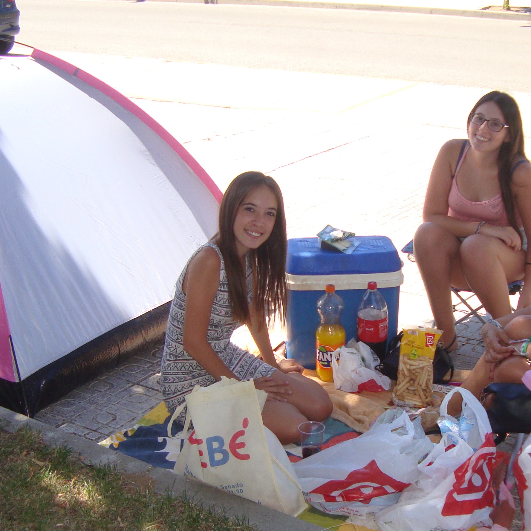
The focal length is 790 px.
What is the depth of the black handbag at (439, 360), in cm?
401.6
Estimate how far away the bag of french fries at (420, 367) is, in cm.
382.4
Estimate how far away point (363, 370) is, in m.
3.951
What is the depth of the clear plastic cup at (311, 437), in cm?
341.8
